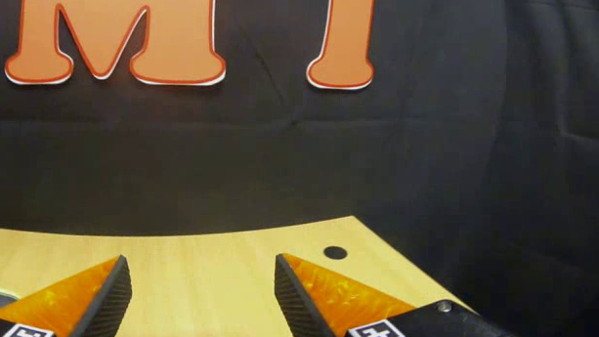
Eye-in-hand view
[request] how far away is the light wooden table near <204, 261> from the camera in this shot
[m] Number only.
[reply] 0.59
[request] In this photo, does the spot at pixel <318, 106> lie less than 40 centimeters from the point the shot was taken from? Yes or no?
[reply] no
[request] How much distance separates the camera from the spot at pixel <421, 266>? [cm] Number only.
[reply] 97
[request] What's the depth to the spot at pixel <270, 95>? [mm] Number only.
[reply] 545
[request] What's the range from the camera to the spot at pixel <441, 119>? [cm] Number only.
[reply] 81
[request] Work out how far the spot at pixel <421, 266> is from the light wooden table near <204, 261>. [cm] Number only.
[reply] 74
